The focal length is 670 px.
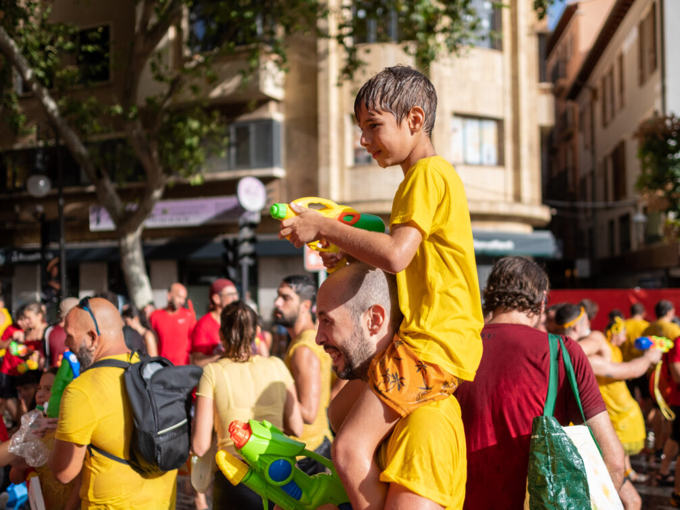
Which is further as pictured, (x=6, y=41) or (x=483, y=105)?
(x=483, y=105)

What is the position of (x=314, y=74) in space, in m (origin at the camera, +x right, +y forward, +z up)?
(-0.75, 19.76, 5.33)

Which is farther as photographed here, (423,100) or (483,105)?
(483,105)

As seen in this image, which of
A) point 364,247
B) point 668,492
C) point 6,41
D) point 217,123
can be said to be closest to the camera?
point 364,247

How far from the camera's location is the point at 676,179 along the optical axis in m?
15.0

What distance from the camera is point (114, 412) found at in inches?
125

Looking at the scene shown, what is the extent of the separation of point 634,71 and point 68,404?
30.0 metres

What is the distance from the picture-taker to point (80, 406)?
9.98 feet

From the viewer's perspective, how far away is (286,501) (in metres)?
1.94

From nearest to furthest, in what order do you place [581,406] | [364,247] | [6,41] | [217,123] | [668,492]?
1. [364,247]
2. [581,406]
3. [668,492]
4. [6,41]
5. [217,123]

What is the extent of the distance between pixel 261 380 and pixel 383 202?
1504 centimetres

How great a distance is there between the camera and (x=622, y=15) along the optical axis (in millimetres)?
29928

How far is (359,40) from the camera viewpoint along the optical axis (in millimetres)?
19889

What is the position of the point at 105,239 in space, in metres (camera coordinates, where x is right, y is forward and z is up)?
(-7.96, 22.73, 0.53)

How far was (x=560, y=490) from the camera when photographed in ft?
6.96

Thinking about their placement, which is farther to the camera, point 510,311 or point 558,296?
point 558,296

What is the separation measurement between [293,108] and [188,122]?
551 cm

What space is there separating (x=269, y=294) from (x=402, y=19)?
9.54 meters

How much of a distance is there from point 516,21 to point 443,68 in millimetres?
3063

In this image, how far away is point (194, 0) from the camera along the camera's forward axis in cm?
1442

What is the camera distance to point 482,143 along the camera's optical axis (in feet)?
65.4

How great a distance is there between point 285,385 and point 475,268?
2412 mm

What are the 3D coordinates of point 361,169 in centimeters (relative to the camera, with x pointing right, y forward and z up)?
(62, 1934, 247)
